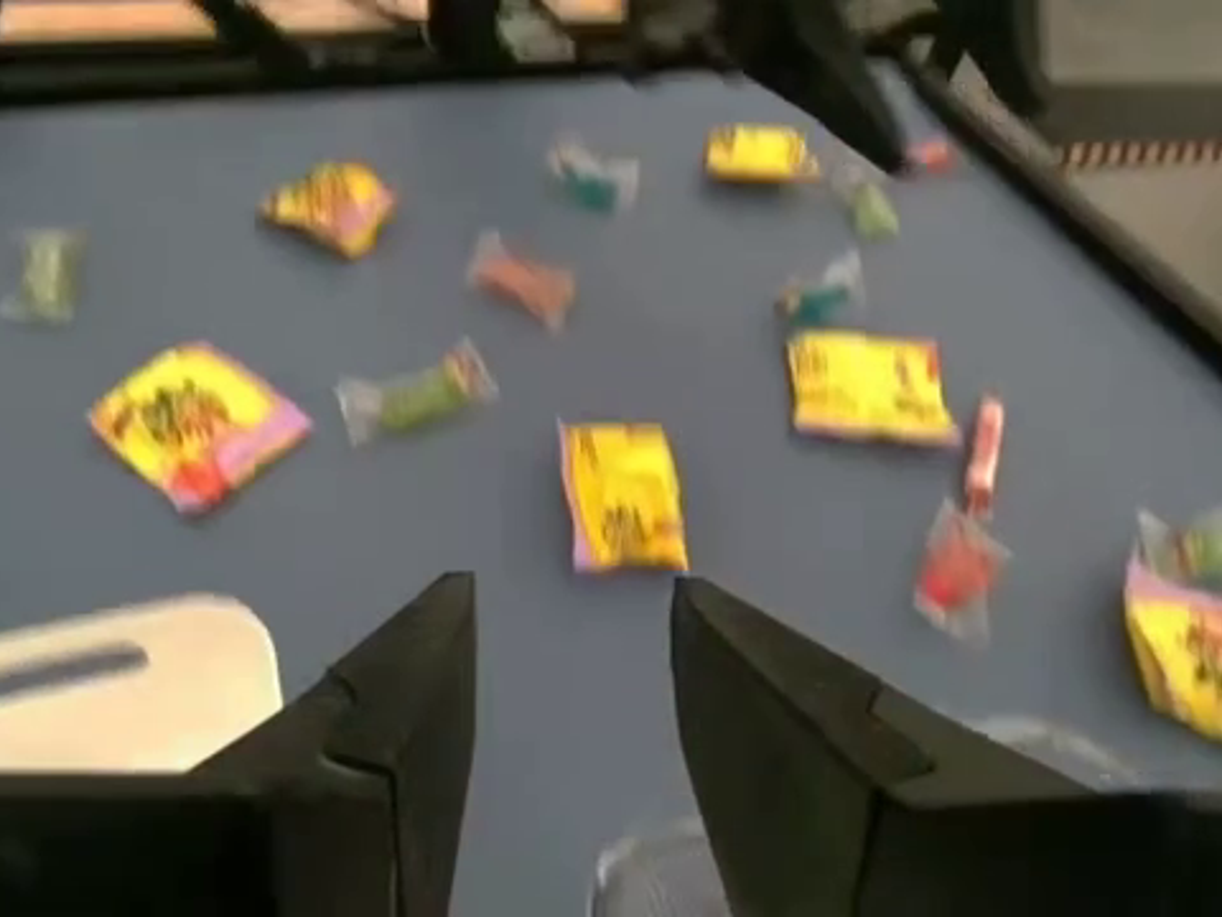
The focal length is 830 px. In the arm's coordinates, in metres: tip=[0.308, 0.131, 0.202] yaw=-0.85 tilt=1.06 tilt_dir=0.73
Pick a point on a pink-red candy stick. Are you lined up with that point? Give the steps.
Pink-red candy stick: pixel (989, 429)
Spot straight below the gripper: below the image
Gap right in the image ≈ 0.236 m
Gap up in the image ≈ 0.231 m
Image right, in the arm's axes = (cos(yaw), sin(yaw)) = (cos(-0.85), sin(-0.85)) = (0.660, -0.751)
Image up, in the arm's axes = (-sin(yaw), cos(yaw)) = (0.751, 0.660)
Move = gap right * image right + gap up * image up = 0.236 * (0.660, -0.751) + 0.231 * (0.751, 0.660) = (0.329, -0.025) m
New position = tip + move = (0.308, 0.131) + (0.329, -0.025) = (0.637, 0.106) m
Distance to move = sqrt(0.329^2 + (-0.025)^2) = 0.330 m
Lined up (within 0.02 m)? 0.330 >= 0.02, so no
